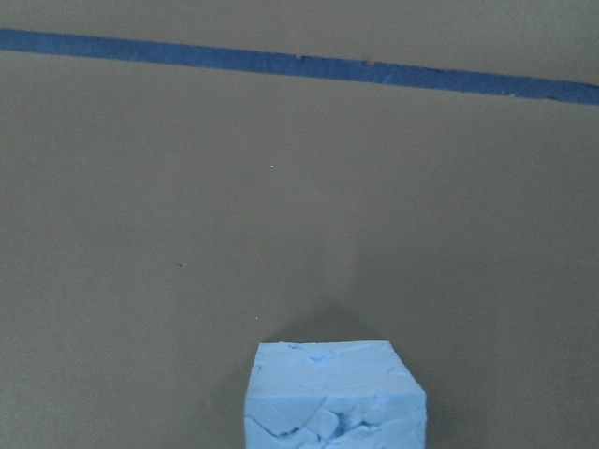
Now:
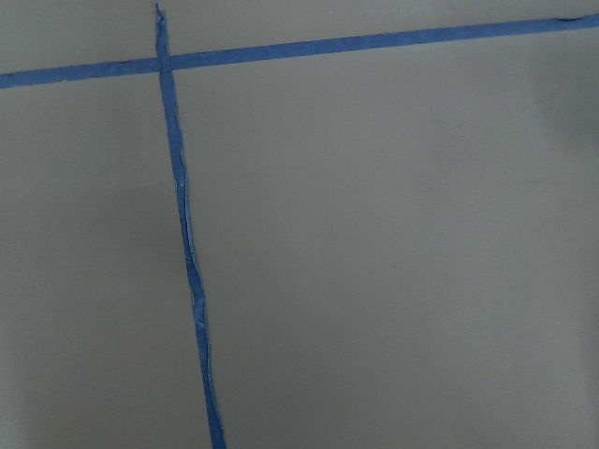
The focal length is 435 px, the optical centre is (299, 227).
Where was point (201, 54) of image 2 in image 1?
out of view
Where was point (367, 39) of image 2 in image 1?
out of view
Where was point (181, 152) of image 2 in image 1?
out of view
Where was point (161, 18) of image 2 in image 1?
out of view
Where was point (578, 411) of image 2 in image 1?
out of view
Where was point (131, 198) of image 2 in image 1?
[556, 280]
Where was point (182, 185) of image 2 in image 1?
out of view
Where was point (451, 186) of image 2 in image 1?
out of view
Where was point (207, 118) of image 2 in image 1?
out of view
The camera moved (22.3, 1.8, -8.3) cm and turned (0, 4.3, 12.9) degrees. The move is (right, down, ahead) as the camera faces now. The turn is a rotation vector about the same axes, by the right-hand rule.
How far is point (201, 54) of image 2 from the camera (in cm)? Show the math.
In image 1: out of view, so can't triangulate
Depth ~ 30.2 cm
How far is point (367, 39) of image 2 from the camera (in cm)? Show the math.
In image 1: out of view, so can't triangulate
Depth ~ 31.3 cm
